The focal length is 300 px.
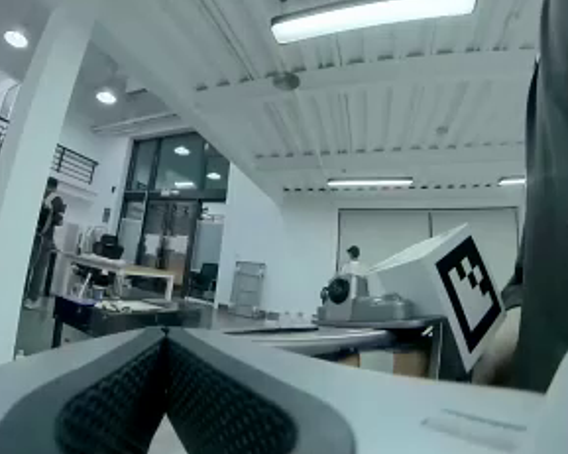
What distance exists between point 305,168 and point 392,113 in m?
1.549

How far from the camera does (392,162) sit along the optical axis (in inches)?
166.02

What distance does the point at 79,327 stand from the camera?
131.4cm

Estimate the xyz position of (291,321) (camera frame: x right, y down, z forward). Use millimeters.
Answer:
(205, 1818, 5944)

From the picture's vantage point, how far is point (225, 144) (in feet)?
11.149

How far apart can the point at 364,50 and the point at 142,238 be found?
630.0 centimetres

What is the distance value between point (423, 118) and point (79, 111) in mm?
7634

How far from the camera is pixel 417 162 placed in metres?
4.105

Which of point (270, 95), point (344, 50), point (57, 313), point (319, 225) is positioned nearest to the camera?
point (57, 313)

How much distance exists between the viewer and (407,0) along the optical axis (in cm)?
135.6

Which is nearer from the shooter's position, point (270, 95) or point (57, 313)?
point (57, 313)

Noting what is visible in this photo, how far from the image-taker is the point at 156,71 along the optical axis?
6.531 ft

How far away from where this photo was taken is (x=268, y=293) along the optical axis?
20.061ft

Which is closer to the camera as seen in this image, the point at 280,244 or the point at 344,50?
the point at 344,50

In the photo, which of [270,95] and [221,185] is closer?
[270,95]

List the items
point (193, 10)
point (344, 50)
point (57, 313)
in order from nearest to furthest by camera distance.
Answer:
point (57, 313)
point (193, 10)
point (344, 50)

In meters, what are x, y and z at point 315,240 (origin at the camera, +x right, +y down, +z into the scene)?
(0.620, 0.271, 6.177)

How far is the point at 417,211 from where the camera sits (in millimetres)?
6049

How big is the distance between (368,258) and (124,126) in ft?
21.257

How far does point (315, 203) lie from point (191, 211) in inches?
108.73

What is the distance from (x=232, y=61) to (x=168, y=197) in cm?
517.8

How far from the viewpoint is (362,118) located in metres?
3.307

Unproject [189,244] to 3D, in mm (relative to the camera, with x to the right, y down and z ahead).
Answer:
(-2078, 435, 6519)
